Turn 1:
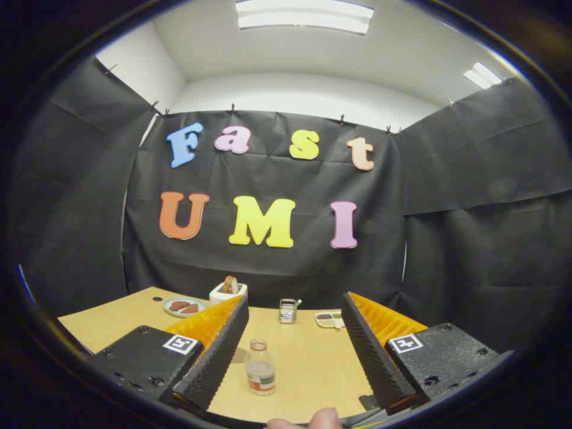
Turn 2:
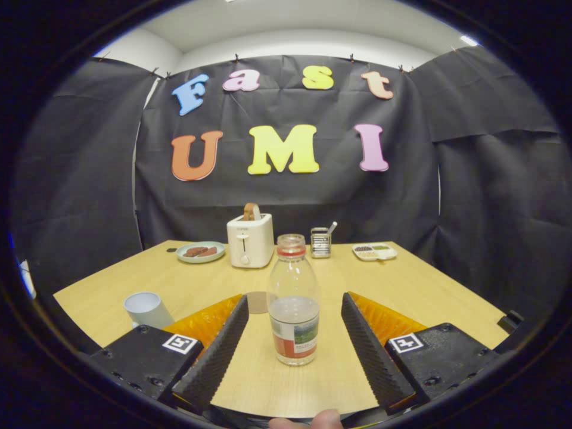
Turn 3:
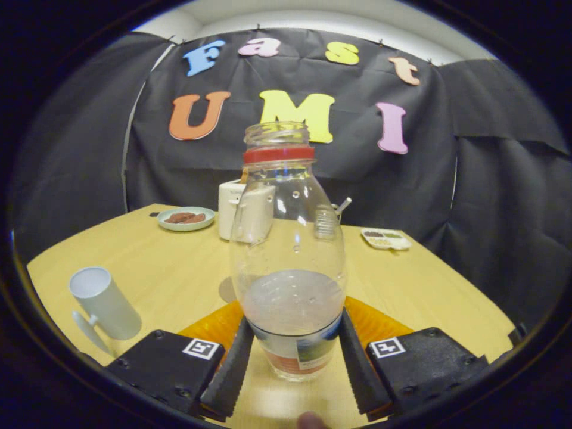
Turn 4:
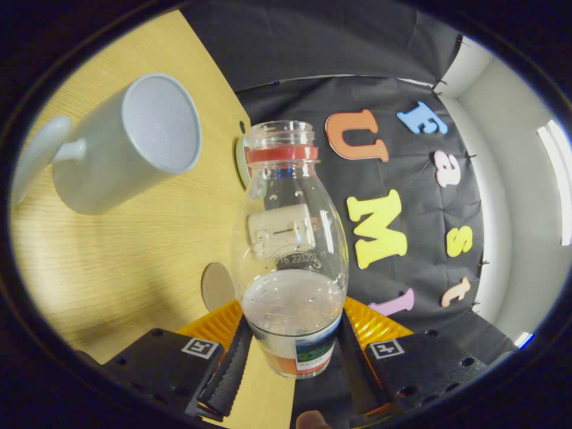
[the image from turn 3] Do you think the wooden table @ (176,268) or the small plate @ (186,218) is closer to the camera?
The wooden table

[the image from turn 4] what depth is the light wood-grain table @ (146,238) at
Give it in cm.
16.9 cm

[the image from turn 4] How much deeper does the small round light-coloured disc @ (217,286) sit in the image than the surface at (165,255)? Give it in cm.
7.2 cm

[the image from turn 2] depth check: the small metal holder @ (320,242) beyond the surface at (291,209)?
No

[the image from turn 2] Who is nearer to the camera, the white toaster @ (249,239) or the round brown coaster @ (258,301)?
The round brown coaster

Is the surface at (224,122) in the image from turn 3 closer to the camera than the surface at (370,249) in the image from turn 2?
No

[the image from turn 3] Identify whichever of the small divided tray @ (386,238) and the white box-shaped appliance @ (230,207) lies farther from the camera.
The small divided tray

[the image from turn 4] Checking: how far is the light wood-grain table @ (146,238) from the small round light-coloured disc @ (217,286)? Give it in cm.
13.9 cm

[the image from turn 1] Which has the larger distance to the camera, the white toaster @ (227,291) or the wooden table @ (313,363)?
The white toaster

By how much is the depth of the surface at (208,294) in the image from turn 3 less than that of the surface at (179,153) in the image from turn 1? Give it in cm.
95.4 cm

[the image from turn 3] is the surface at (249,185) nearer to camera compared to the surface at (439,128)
Yes

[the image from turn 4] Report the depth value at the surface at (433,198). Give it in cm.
85.9 cm

